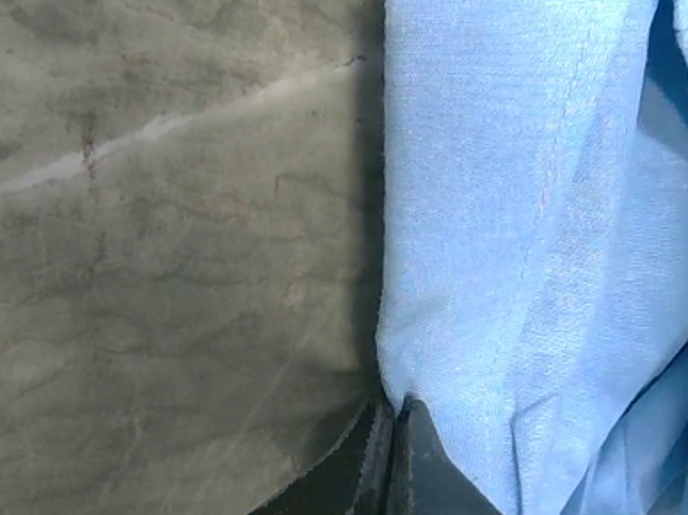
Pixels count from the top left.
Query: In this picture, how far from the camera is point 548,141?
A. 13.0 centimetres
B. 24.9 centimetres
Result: A
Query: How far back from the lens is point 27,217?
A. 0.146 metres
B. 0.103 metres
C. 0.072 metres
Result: B
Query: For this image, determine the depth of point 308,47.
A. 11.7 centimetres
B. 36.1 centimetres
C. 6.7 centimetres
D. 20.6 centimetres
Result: A
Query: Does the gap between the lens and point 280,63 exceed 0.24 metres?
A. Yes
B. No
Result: B
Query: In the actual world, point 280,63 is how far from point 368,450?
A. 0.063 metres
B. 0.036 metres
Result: A
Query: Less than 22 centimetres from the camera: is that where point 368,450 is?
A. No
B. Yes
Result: B
